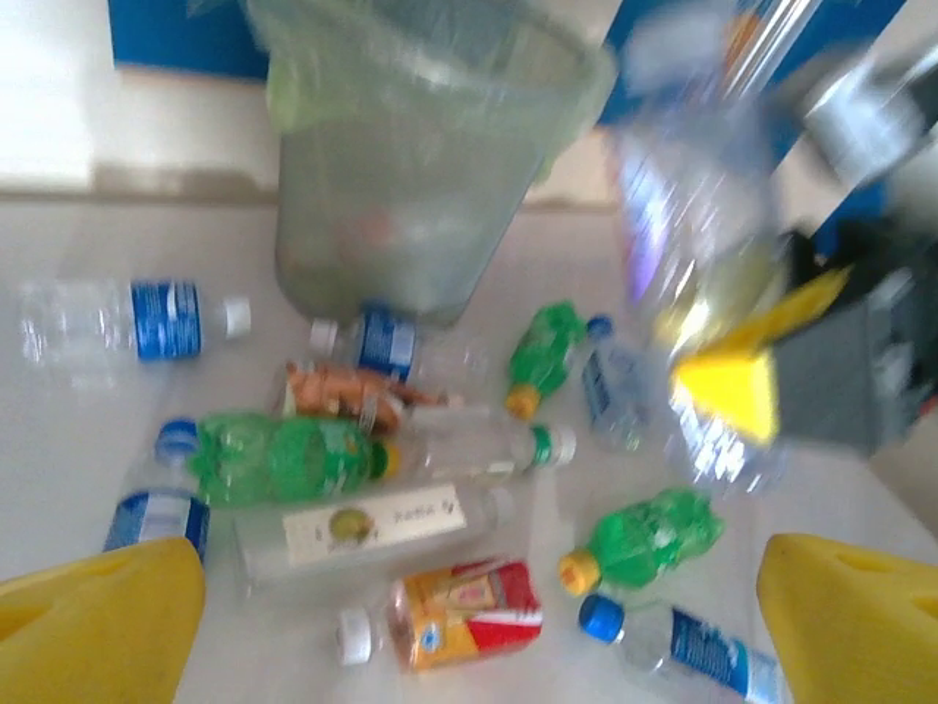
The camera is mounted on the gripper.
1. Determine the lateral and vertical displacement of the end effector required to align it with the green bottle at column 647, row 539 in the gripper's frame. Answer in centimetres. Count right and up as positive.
13.4, -25.2
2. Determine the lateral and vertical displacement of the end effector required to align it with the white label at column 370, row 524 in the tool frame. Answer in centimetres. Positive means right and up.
-6.9, -19.7
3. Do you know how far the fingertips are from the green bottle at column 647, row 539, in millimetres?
393
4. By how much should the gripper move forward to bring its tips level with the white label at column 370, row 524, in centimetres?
22.5
